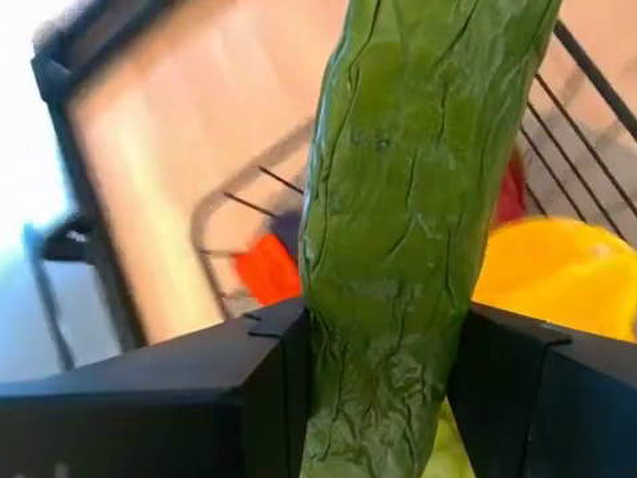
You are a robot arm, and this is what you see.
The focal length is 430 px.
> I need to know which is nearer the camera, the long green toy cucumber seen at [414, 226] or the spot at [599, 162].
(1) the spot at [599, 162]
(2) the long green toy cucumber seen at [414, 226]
2
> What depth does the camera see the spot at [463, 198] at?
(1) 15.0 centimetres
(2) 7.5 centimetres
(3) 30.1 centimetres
2
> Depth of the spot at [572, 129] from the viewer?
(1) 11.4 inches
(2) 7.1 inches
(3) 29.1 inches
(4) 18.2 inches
1
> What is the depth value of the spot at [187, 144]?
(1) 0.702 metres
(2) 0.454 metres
2
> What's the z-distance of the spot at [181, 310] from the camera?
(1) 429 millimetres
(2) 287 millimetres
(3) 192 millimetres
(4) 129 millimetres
1
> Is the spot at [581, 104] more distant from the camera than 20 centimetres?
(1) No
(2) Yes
2
